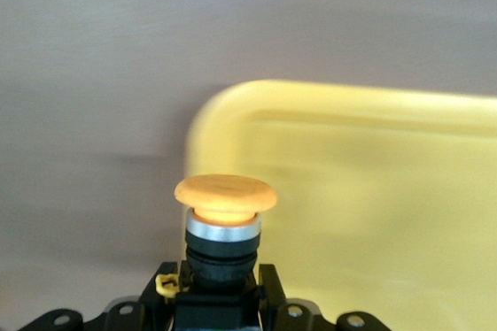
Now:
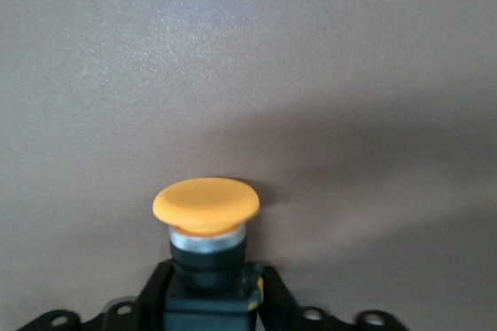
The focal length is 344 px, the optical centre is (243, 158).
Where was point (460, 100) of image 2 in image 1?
hidden
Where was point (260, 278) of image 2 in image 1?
on the gripper
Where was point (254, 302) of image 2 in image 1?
moved
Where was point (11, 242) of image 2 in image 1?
out of view
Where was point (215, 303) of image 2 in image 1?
moved
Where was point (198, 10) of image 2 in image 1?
out of view
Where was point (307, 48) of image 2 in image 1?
[34, 266]
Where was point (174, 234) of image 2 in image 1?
moved
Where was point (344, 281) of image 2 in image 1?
out of view
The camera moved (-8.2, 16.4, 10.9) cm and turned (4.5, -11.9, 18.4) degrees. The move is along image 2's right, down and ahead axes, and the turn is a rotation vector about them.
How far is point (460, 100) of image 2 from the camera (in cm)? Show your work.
Match in image 1: hidden, so can't triangulate
Depth ≈ 12.6 cm
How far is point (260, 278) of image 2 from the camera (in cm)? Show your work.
Match in image 1: it moves with the camera, so can't triangulate
Depth ≈ 13.6 cm
